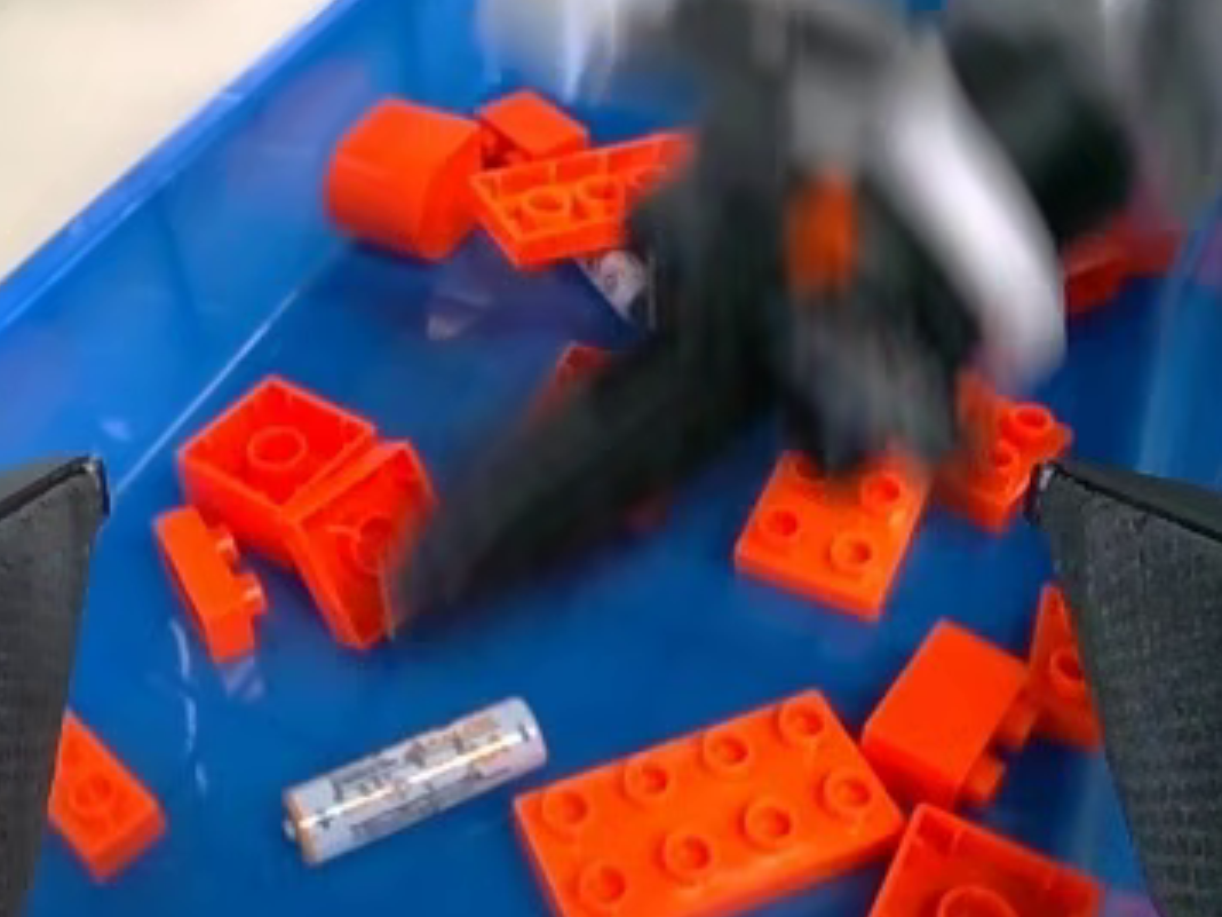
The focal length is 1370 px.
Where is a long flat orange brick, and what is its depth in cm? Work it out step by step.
Pixel: (719, 825)
Edges: (545, 889), (866, 766)
Span in pixels = sqrt((866 - 545)^2 + (889 - 766)^2) = 344 px
Real span: about 5.7 cm
Depth = focal length * real span / span in pixels = 1370 * 5.7 / 344 = 22.7 cm
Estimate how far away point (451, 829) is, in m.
0.235
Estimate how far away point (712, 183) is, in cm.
23.3
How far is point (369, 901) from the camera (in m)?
0.227
